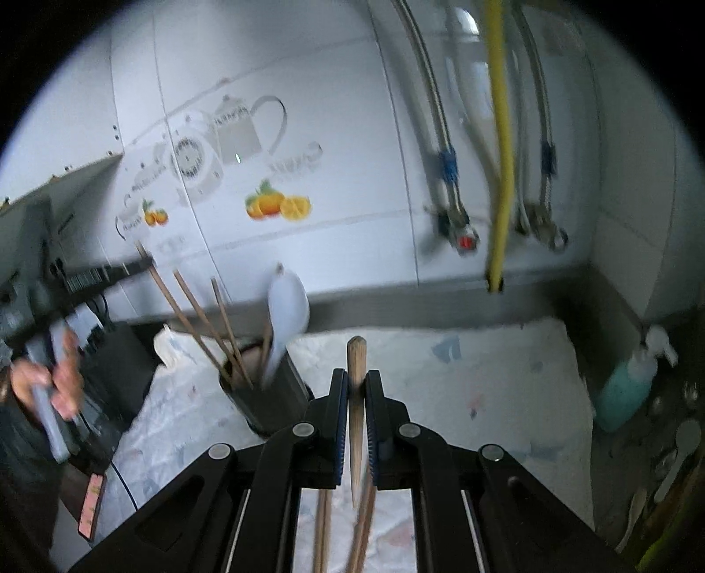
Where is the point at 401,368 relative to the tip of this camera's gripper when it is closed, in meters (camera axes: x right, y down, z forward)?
(0.073, 0.063, 0.279)

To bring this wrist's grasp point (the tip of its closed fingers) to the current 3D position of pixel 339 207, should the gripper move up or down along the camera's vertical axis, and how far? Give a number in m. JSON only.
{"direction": "up", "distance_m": 0.169}

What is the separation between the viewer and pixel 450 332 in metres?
0.41

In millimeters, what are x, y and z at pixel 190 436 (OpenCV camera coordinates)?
(-278, 224, 358)

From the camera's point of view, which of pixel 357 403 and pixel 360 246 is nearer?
pixel 357 403

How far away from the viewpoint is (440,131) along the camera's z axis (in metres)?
0.25

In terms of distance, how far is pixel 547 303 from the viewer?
1.210 ft

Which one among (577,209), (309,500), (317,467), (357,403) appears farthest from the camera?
(577,209)

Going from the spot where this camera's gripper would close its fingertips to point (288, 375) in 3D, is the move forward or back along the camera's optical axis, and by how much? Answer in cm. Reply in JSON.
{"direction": "forward", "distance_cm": 19.4}

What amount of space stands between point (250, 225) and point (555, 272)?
0.49 meters

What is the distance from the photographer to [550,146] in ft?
0.72

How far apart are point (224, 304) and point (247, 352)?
155mm

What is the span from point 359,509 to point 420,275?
13.11 inches

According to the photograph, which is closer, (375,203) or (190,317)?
(375,203)

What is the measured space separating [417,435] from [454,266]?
0.35 meters

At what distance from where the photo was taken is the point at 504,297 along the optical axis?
14.72 inches

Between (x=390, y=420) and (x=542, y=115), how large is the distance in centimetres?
36.5

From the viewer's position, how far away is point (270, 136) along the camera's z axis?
298 mm

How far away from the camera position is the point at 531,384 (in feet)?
1.03

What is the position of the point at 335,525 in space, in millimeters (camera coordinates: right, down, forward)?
(-22, 252, 232)

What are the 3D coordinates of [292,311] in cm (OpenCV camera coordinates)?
(-7.6, 0.9, 33.2)

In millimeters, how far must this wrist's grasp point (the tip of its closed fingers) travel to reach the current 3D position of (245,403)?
229

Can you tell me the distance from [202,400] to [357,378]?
44.1 cm

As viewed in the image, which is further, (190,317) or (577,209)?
(190,317)

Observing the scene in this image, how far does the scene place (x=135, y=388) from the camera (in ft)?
1.38

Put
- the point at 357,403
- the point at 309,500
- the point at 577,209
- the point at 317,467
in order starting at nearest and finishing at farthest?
the point at 317,467
the point at 357,403
the point at 309,500
the point at 577,209

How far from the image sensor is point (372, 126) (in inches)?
11.19
